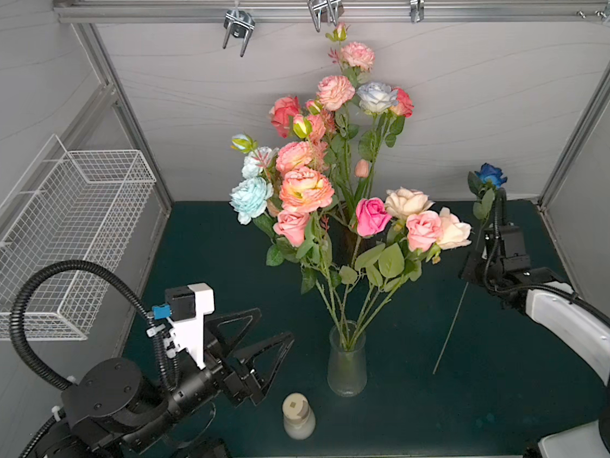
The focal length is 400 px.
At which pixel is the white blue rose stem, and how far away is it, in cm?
(375, 98), 77.4 cm
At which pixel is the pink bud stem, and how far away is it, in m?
(362, 169), 0.903 m
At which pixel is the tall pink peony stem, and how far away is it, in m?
(336, 93), 0.760 m
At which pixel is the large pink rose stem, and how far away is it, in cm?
(285, 109), 83.2 cm
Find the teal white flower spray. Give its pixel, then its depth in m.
(250, 199), 0.596 m
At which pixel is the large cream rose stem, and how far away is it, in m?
(455, 234), 0.616 m
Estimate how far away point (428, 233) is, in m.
0.59
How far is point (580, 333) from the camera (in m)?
0.53
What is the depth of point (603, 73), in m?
0.97
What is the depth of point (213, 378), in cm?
50.9
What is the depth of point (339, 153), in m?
0.86
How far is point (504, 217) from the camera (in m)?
0.78
